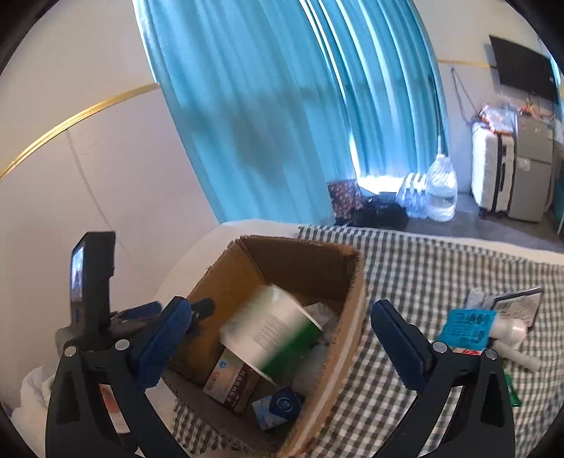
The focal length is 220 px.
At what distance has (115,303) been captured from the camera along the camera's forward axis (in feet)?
1.573

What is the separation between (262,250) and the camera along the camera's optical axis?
368mm

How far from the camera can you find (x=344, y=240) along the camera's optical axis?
1.571 ft

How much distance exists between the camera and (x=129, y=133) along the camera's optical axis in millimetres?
464

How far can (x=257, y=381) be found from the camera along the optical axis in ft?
0.928

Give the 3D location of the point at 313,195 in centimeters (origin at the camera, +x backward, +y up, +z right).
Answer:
(-135.6, 26.3, 19.8)

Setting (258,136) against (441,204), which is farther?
(441,204)

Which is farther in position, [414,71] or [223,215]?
[414,71]

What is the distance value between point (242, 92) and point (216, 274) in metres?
0.879

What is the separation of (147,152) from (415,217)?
5.448ft

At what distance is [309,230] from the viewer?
0.539 meters

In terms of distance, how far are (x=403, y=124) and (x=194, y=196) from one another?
1858 millimetres

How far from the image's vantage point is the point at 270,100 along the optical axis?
0.959 m

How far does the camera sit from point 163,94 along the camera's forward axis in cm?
51.8

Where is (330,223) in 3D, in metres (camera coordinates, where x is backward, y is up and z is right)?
(-1.507, 0.093, 0.339)

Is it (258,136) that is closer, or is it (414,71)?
(258,136)

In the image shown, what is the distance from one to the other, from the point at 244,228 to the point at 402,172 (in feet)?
5.980

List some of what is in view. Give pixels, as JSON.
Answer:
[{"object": "blurred green-and-white medicine box", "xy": [271, 335]}]
